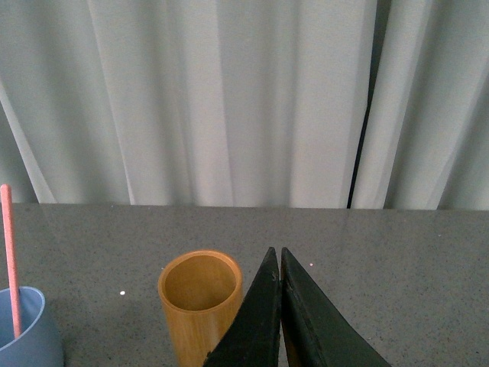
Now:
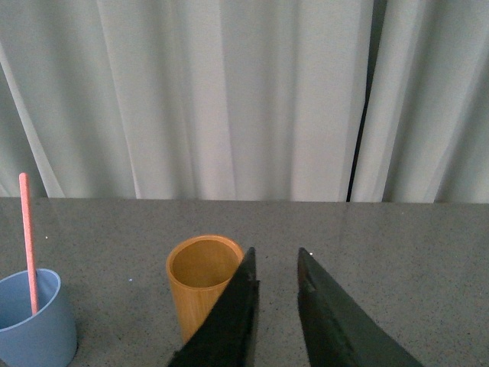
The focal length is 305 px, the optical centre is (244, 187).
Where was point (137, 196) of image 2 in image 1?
[131, 202]
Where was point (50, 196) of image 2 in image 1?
[40, 201]
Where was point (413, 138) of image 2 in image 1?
[416, 143]
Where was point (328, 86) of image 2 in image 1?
[330, 89]
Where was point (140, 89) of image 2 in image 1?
[133, 91]
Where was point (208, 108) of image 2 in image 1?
[204, 112]
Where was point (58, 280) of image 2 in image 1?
[42, 299]
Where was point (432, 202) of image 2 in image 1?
[435, 209]
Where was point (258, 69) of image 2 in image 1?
[257, 71]
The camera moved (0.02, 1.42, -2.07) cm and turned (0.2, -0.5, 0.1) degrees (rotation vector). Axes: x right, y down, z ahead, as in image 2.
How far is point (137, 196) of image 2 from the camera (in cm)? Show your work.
Same point in image 1: (131, 202)
Lens distortion: small
With the camera's turn undone = (131, 202) rotated by (-0.2, 0.5, -0.1) degrees = (134, 203)
Disparity in y = 203 − 196 = 7 px, too small to triangulate
Depth by eye ≈ 67.6 cm
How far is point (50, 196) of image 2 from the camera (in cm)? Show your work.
Same point in image 1: (40, 201)
Lens distortion: small
With the camera's turn undone = (40, 201) rotated by (-0.2, 0.5, -0.1) degrees = (44, 202)
Disparity in x = 44 − 50 = -6 px, too small to triangulate
Depth by eye ≈ 68.6 cm
